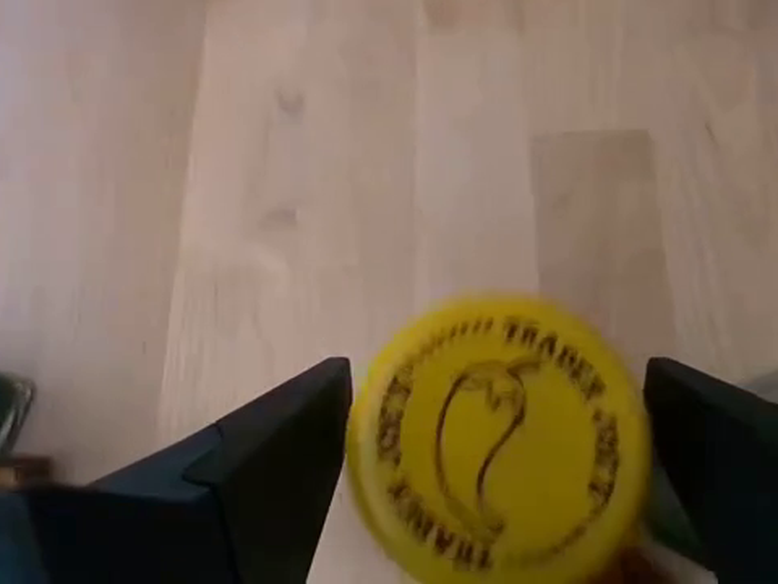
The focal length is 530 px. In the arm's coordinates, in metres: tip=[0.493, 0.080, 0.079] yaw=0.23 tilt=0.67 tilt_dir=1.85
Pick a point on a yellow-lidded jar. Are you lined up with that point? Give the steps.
Yellow-lidded jar: at (493, 437)
Where the gripper would land, going straight down: (498, 389)
Offset right in the image ~ -0.003 m
Offset up in the image ~ -0.012 m
Image right, in the arm's axes = (cos(yaw), sin(yaw)) = (cos(0.23), sin(0.23)) = (0.974, 0.228)
Image up, in the arm's axes = (-sin(yaw), cos(yaw)) = (-0.228, 0.974)
Move = offset right * image right + offset up * image up = -0.003 * (0.974, 0.228) + (-0.012) * (-0.228, 0.974) = (0.000, -0.012) m
Goal = tip + move = (0.493, 0.080) + (0.000, -0.012) = (0.493, 0.068) m
Length of the move = sqrt(0.000**2 + (-0.012)**2) = 0.012 m
Lined up (within 0.02 m)? 0.012 < 0.02, so yes
